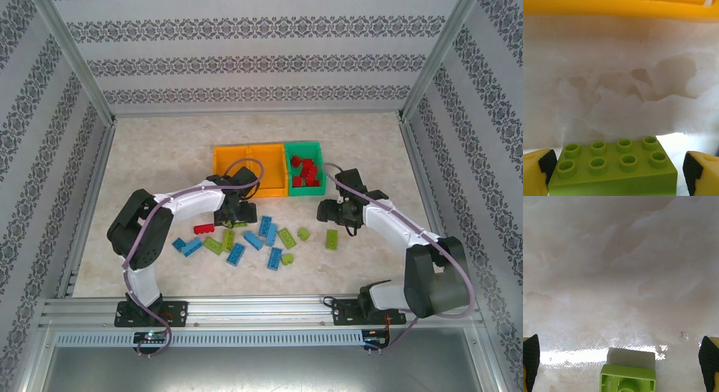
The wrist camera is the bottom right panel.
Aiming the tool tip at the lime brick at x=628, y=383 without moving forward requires 1 centimetre to the right and 4 centimetres down.
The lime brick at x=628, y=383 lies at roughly 13 centimetres from the camera.
